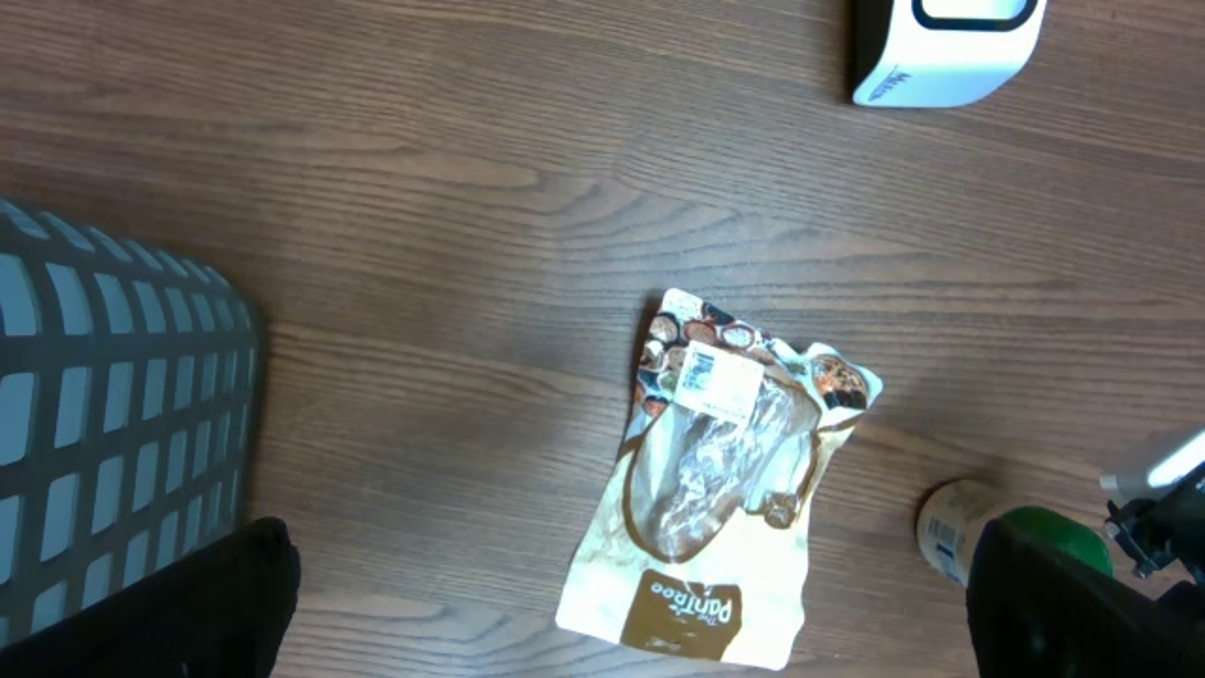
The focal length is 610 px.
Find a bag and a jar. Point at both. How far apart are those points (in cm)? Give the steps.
Bag: pixel (725, 481), depth ~ 38.2 cm
Jar: pixel (957, 528), depth ~ 37.4 cm
Offset across the image ~ 14.4 cm
Depth offset = 38.2 - 37.4 = 0.8 cm
Total distance = sqrt(offset across the image**2 + depth offset**2) = sqrt(14.4**2 + 0.8**2) = 14.4 cm
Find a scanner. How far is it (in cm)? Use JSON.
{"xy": [942, 42], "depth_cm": 34.0}
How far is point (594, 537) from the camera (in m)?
0.397
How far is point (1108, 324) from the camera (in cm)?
42.1
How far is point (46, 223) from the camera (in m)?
0.203
